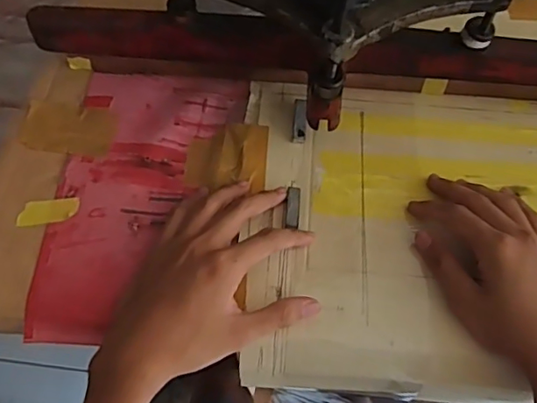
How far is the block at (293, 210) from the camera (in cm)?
42.5
